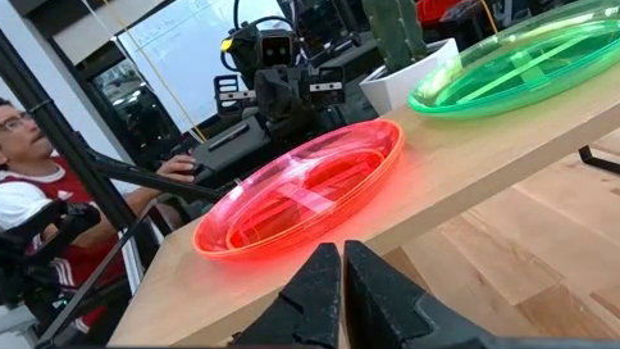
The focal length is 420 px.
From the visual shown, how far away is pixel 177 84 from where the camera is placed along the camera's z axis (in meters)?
3.30

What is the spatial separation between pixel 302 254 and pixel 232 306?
4.5cm

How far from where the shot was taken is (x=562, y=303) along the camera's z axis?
11.63 inches

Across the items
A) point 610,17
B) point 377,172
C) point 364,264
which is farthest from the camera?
point 610,17

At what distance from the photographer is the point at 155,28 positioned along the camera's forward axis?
10.522ft

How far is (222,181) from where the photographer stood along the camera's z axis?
1.12 metres

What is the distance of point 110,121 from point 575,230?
3.80m

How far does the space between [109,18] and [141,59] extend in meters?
0.44

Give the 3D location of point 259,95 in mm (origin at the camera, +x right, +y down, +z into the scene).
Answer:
(-70, -107, 570)

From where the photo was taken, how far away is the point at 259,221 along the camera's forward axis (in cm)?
29.1

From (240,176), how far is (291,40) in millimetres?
586

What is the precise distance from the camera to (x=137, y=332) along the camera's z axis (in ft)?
0.79

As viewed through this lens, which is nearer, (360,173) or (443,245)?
(360,173)

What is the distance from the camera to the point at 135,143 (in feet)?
11.76

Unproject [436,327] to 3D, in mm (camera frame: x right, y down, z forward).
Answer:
(19, 23, 62)

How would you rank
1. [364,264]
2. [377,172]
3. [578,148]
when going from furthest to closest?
[377,172], [578,148], [364,264]

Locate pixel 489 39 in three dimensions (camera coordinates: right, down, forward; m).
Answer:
(0.151, -0.113, 0.354)

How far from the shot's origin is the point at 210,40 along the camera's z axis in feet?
10.58

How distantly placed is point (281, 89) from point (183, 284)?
33.1cm

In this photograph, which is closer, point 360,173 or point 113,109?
point 360,173

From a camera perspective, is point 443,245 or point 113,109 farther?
point 113,109

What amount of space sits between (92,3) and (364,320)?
388.6 cm

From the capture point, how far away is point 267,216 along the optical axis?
0.29 meters
